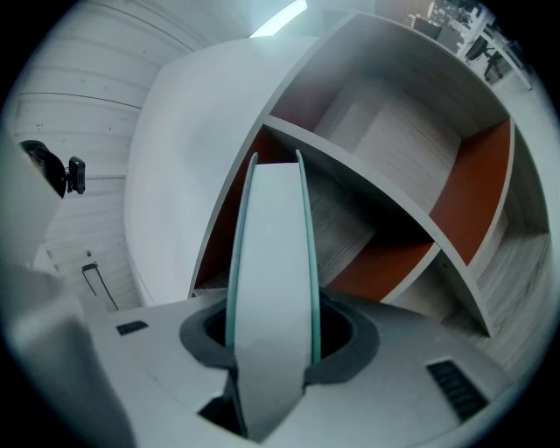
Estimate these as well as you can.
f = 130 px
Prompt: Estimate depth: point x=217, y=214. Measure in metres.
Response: 0.163 m

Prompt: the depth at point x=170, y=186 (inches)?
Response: 15.8 in

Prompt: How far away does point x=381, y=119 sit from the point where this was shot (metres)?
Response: 0.167 m

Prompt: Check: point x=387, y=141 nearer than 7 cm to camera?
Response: no

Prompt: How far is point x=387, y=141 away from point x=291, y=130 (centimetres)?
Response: 19.4 cm

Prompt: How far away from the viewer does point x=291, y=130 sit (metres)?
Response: 0.109 m

